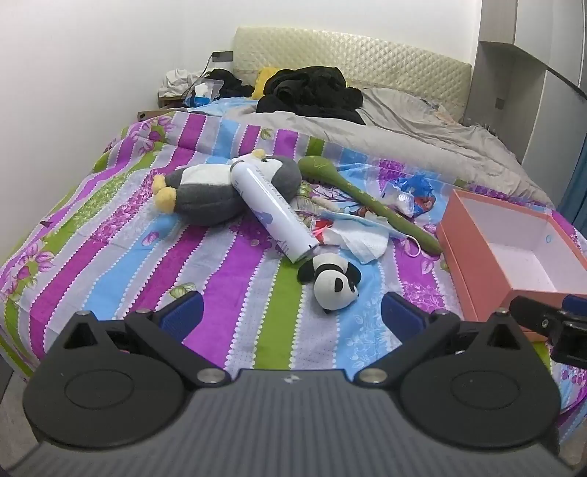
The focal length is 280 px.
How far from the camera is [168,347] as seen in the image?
68mm

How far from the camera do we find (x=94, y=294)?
0.375 metres

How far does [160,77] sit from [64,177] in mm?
1110

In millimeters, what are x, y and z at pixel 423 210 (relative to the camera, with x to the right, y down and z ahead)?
(341, -53, 664)

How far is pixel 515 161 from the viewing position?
1024mm

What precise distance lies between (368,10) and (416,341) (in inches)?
93.00

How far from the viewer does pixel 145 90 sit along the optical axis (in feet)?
5.167

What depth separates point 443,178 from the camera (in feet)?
2.564

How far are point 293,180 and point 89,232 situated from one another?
0.500m

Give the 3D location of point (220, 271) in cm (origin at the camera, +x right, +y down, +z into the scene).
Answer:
(-12.7, 7.2, 46.5)

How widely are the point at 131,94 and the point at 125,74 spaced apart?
162mm

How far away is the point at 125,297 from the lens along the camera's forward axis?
0.386 metres

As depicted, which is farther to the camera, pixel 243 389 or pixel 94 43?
pixel 94 43

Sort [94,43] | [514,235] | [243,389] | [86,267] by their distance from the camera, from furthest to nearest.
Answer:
[94,43]
[514,235]
[86,267]
[243,389]

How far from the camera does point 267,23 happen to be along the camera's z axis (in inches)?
68.34

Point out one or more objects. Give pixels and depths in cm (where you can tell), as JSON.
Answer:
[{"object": "green long-handled massage hammer", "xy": [352, 194], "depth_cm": 69.0}, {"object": "white spray can", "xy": [273, 209], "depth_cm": 50.3}, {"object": "grey duvet", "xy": [403, 128]}, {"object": "small panda plush", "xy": [332, 280], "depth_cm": 39.6}, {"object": "empty orange box", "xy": [514, 252], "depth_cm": 55.4}]

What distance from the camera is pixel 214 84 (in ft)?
5.648

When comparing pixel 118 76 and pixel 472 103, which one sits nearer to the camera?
pixel 118 76
